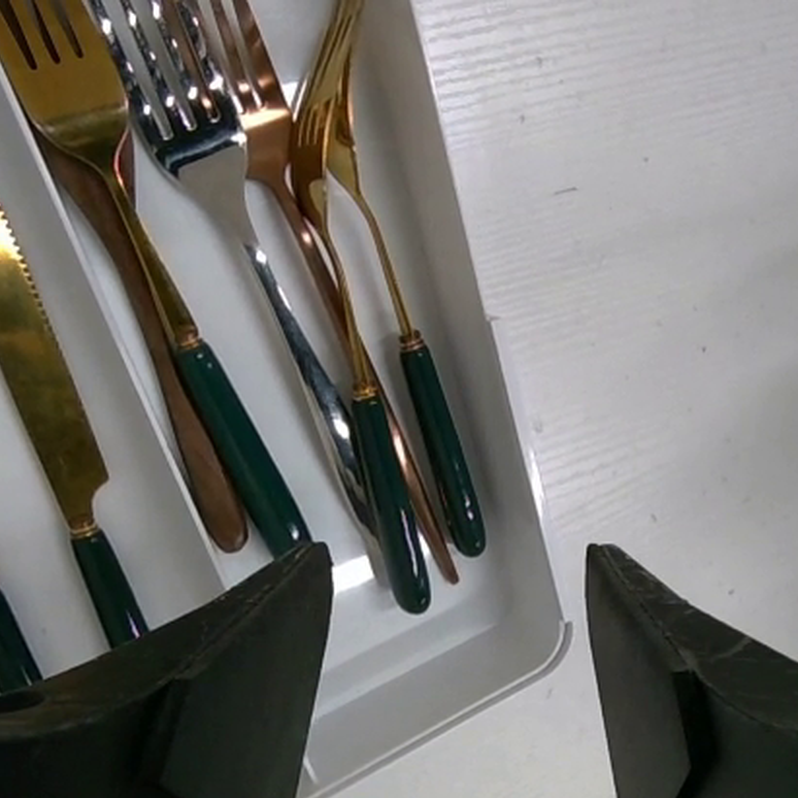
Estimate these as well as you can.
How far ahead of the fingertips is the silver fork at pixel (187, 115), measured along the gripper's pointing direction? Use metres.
approx. 0.127 metres

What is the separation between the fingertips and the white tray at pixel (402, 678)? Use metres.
approx. 0.160 metres

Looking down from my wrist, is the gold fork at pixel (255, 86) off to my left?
yes

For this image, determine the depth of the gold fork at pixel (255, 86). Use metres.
approx. 0.213 metres

